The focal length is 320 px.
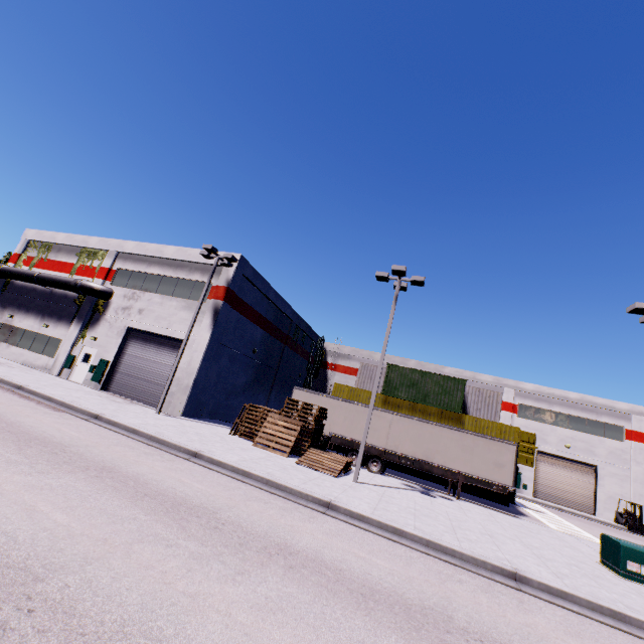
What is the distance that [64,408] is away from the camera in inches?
531

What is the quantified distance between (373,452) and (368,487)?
5665mm

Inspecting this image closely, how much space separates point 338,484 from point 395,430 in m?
10.5

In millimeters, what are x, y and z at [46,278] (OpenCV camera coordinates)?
(-21113, -3358, 24703)

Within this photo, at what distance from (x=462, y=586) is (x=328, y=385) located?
107ft

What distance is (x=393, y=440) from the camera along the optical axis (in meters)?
21.8

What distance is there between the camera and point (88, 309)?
78.5 ft

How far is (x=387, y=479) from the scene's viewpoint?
17312mm

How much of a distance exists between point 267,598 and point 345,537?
3742 millimetres

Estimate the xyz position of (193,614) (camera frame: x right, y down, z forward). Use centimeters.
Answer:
(-160, 364, 401)

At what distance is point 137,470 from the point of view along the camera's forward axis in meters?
8.61

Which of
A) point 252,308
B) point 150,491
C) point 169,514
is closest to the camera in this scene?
point 169,514

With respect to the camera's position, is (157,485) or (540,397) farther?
(540,397)

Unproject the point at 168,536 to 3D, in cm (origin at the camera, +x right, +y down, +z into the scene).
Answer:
(-270, 379, 568)

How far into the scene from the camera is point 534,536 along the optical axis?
13109 millimetres

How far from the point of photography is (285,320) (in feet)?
99.7

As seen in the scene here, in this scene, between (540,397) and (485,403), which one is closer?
(485,403)

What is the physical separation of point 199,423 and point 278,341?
40.2ft

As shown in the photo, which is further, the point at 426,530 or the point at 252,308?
the point at 252,308

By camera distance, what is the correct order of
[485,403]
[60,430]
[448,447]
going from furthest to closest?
[485,403] → [448,447] → [60,430]

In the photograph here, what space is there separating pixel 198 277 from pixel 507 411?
3274 cm

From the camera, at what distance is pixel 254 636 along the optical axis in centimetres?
392

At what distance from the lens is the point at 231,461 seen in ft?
37.5
